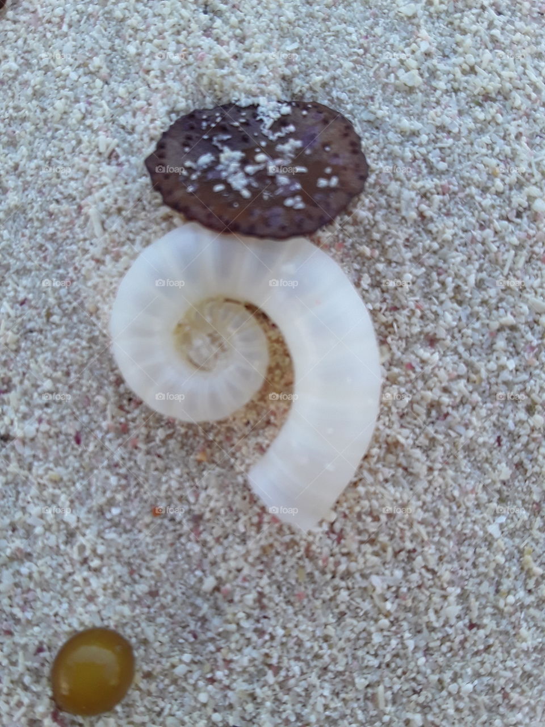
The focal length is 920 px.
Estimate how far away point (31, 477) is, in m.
0.073
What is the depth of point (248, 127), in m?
0.074
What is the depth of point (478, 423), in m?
0.073
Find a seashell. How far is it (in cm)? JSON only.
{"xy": [230, 353], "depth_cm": 7.2}
